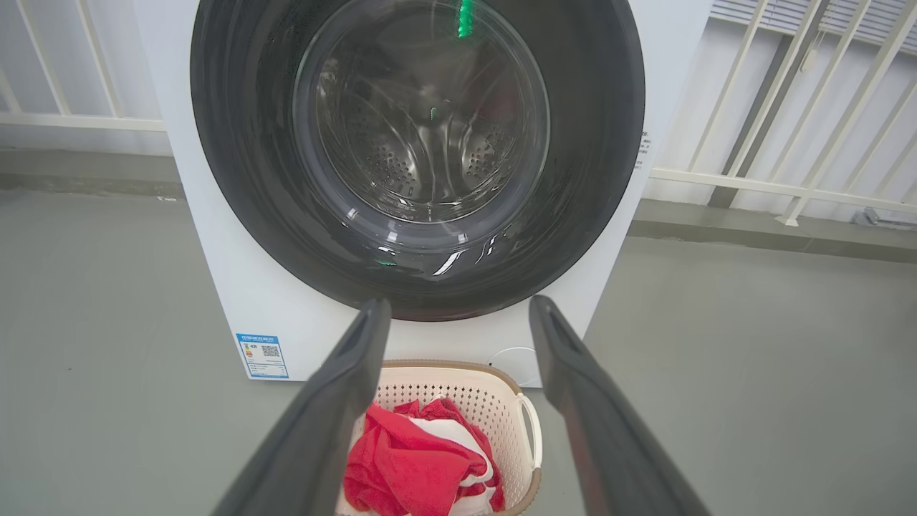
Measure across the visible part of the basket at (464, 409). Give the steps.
Physical size: about 22.1 cm
Edge pixels: (411, 360), (540, 479)
Size in the image = sqrt((540 - 411)^2 + (479 - 360)^2) = 176 px
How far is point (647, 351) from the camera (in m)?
0.731
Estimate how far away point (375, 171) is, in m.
0.438
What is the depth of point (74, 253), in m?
0.878
